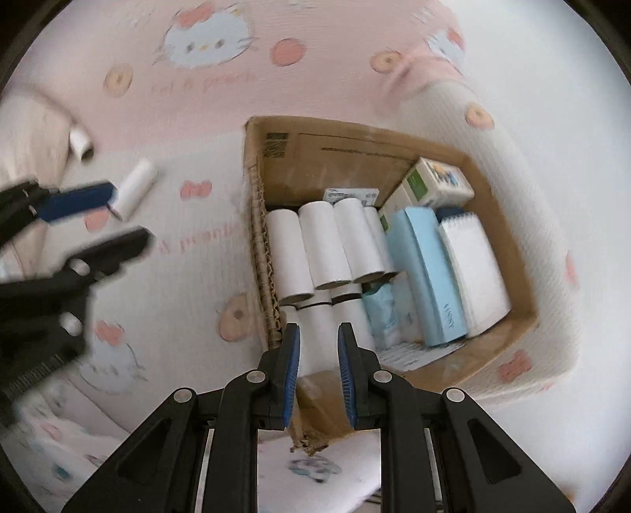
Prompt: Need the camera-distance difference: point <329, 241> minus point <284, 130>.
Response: 6.5 centimeters

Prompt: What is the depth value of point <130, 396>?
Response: 23.3 centimeters

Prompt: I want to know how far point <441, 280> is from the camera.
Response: 22.5 centimeters

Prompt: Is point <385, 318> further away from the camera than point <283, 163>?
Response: yes

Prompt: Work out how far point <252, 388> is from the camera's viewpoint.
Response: 7.7 centimeters

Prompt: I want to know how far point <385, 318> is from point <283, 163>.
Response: 20.6 centimeters

